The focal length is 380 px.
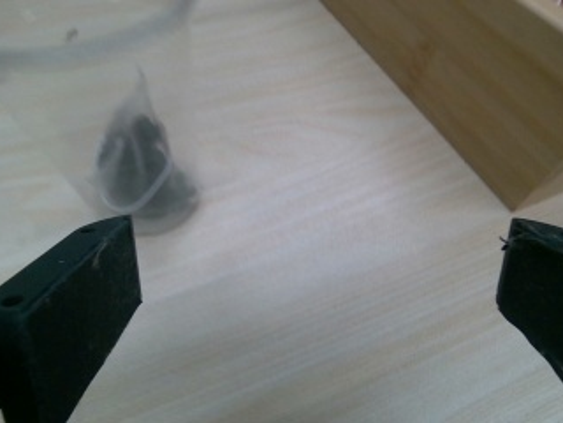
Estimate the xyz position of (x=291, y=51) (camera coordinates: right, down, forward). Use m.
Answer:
(0.006, -0.103, 0.246)

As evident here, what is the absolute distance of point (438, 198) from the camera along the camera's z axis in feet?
0.598

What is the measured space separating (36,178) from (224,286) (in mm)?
107

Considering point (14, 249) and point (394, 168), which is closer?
point (14, 249)

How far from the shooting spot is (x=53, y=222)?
166mm

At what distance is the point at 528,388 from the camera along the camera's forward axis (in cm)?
13.5

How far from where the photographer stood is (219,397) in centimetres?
13.0

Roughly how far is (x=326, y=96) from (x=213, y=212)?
0.331 ft

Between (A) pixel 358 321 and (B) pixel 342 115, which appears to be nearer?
(A) pixel 358 321

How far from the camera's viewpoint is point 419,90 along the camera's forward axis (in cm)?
21.3

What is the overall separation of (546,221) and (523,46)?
80 millimetres

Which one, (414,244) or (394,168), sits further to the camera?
(394,168)

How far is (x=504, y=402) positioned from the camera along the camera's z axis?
0.433 ft

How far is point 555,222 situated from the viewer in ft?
0.579

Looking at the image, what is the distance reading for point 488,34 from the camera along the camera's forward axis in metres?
0.163

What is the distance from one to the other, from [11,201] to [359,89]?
190 mm

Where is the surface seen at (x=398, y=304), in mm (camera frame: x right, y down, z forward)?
(46, 37, 151)
